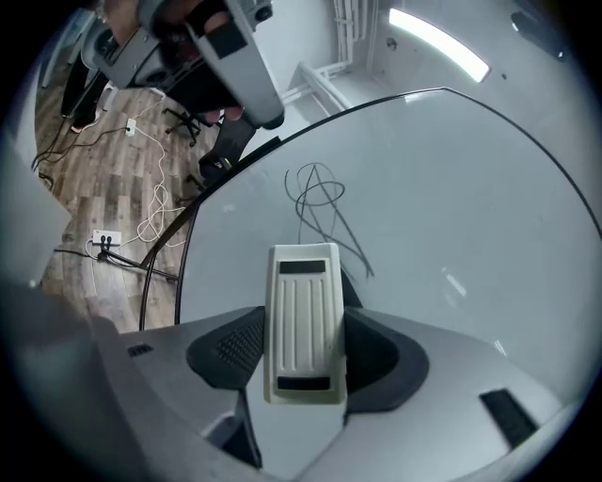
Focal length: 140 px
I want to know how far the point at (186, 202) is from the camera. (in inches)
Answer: 46 in
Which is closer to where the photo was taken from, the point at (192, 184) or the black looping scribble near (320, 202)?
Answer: the black looping scribble near (320, 202)
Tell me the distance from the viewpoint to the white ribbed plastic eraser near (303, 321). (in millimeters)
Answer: 83 mm
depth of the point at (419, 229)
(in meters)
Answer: 0.12 m
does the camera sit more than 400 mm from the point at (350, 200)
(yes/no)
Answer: no
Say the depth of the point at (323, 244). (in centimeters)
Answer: 10 cm
